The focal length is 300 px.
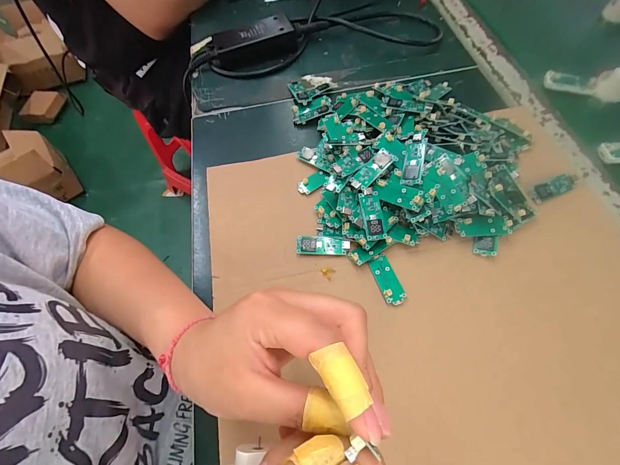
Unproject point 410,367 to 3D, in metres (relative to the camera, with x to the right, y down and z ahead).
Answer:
(0.081, 0.109, 0.246)

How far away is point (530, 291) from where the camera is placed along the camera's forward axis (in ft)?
0.901

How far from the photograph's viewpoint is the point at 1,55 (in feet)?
4.196

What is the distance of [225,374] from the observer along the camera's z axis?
144 millimetres

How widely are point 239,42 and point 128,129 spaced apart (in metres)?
1.122

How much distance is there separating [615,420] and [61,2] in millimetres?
951

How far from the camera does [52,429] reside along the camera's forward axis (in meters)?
0.160

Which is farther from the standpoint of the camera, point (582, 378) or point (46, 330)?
point (582, 378)

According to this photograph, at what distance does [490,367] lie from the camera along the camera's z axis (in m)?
0.247

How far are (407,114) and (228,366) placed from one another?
0.302m

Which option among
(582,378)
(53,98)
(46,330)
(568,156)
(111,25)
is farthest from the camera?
(53,98)

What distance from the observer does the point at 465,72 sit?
0.421 m

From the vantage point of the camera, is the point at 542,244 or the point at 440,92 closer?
the point at 542,244

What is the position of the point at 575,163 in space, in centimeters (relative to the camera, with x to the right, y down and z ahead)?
(29.3, -7.6, 33.5)

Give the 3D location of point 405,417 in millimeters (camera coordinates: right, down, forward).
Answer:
(72, 139, 229)

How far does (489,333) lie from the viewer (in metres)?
0.261

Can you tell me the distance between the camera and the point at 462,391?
23.7 cm

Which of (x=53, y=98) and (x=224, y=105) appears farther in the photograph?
(x=53, y=98)

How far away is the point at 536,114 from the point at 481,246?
20.8 cm

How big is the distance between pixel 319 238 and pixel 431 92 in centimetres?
25.6

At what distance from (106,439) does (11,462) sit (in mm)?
52

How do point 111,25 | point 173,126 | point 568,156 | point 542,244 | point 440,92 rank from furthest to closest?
1. point 173,126
2. point 111,25
3. point 440,92
4. point 568,156
5. point 542,244

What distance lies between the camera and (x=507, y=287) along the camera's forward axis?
277mm
